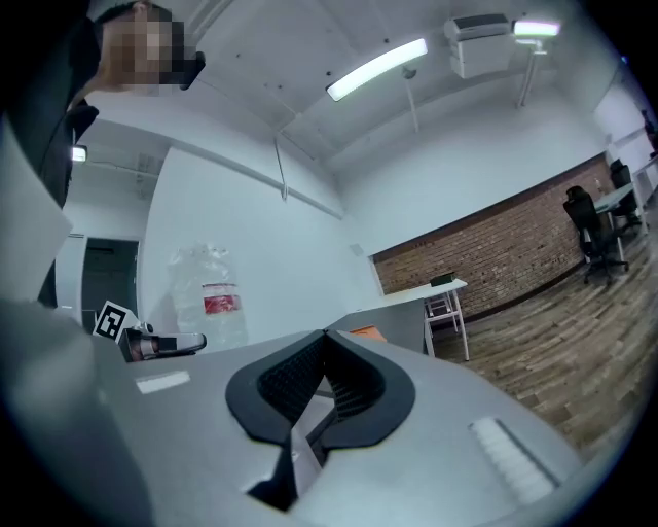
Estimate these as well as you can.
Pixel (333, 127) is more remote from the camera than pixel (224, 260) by one hundred thirty-nine centimetres.
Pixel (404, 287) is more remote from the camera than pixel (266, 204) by ninety-four centimetres.
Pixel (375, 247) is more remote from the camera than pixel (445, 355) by one hundred nine centimetres.
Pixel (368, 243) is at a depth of two hundred thirty-seven centimetres.
